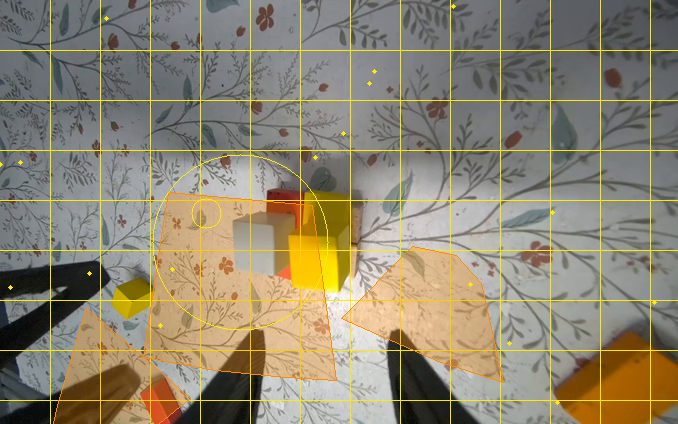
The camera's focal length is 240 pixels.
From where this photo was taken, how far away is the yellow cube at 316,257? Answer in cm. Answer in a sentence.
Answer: Relative to the camera, the yellow cube at 316,257 sits at a depth of 13.1 cm.
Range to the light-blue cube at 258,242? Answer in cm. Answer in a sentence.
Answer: From the lens, the light-blue cube at 258,242 is about 14.2 cm away.
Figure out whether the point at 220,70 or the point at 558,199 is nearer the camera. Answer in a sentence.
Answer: Comparing the point at 558,199 and the point at 220,70, the smaller distance from the camera belongs to the point at 558,199.
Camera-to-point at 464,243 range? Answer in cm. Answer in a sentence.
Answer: From the viewpoint of this photo, the point at 464,243 is 16.0 cm away.
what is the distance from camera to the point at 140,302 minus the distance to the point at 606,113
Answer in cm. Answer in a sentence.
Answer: The point at 140,302 sits deeper in the scene than the point at 606,113, by 13.0 cm.
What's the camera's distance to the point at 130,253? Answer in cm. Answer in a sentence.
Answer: The camera is separated from the point at 130,253 by 27.2 cm.
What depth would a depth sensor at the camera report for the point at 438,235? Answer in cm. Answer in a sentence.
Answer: The range from the camera to the point at 438,235 is 16.5 cm.
